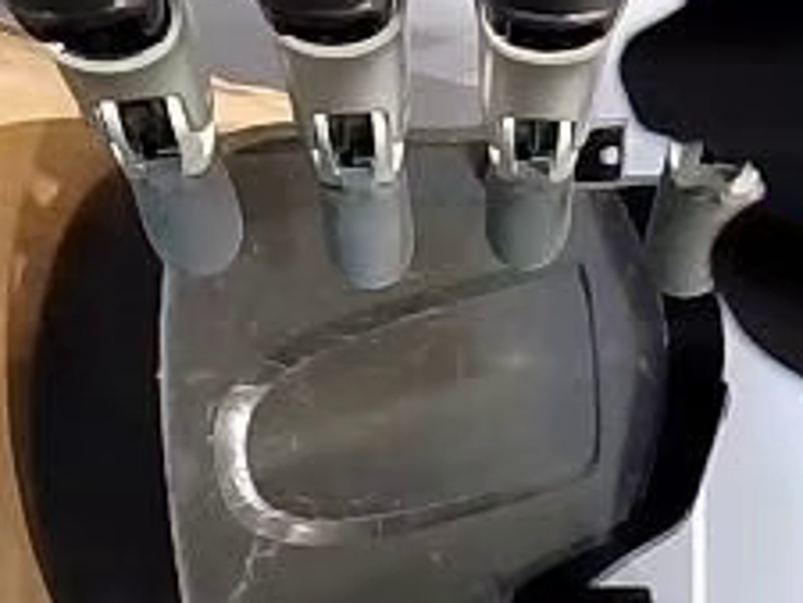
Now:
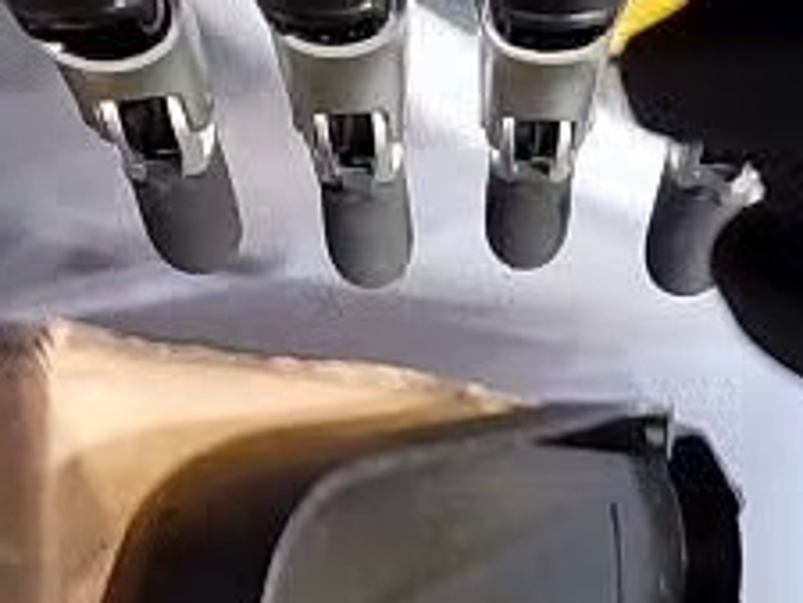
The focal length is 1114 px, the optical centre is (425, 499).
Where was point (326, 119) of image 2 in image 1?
on the gripper
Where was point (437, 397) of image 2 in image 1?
hidden
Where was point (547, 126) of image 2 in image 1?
on the gripper
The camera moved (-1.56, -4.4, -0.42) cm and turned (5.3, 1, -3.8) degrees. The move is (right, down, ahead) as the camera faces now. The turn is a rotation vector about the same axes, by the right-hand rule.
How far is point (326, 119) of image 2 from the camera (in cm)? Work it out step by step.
Same point in image 1: it moves with the camera, so can't triangulate
Depth by eye: about 15.8 cm
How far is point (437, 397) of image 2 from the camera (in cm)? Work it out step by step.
Same point in image 1: hidden, so can't triangulate
Depth by eye: about 29.5 cm
